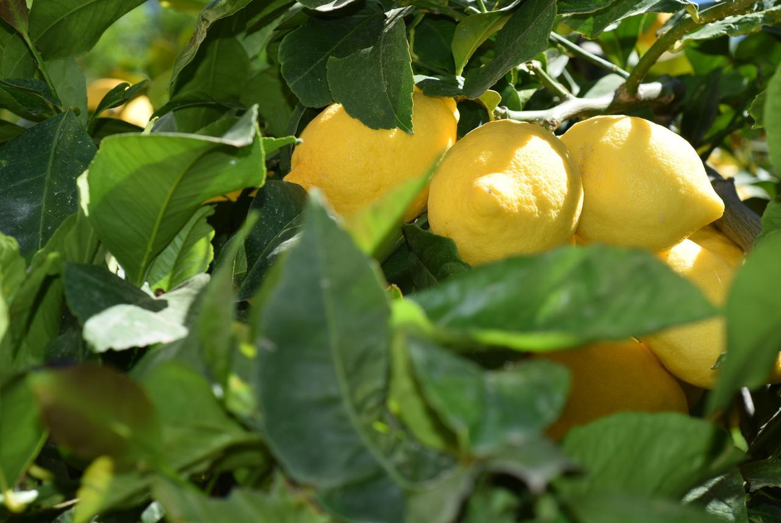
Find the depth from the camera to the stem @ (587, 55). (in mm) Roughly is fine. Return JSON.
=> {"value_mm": 681}
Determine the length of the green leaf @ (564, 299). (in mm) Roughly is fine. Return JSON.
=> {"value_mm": 92}
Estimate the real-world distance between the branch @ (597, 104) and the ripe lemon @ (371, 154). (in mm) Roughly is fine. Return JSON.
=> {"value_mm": 150}
